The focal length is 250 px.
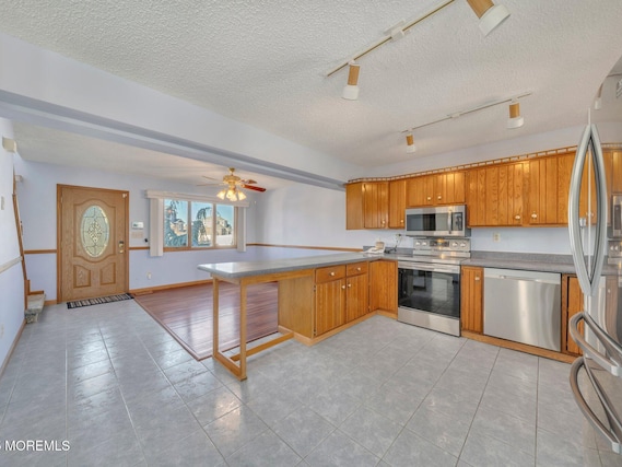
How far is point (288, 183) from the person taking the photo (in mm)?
6119

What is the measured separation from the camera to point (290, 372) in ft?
7.65

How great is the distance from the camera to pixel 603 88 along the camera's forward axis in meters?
1.00

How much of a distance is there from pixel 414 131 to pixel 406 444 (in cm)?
302

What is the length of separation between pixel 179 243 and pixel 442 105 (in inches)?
229

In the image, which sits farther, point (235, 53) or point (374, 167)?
point (374, 167)

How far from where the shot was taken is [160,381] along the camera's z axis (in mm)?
2185

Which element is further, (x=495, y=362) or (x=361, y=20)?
(x=495, y=362)

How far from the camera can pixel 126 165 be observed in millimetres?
4455

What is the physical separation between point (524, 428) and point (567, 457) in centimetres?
24

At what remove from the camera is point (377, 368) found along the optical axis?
7.85 ft

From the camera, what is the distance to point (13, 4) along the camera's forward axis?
4.55 feet

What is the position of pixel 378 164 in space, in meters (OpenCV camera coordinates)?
(1.21, -1.23, 4.55)

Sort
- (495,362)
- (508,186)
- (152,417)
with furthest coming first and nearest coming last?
1. (508,186)
2. (495,362)
3. (152,417)

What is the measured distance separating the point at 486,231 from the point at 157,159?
498 centimetres

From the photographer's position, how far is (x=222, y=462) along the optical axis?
4.69 feet

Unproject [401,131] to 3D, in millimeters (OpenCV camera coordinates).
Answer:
(1091, -1226, 3071)

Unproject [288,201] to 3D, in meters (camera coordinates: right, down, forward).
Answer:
(-0.59, -0.81, 6.50)

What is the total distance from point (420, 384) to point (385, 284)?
5.66 ft

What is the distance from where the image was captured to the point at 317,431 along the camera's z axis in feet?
5.41

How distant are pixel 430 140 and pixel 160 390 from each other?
398 cm

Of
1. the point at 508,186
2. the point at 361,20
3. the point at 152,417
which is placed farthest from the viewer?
the point at 508,186

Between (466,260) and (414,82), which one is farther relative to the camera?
(466,260)
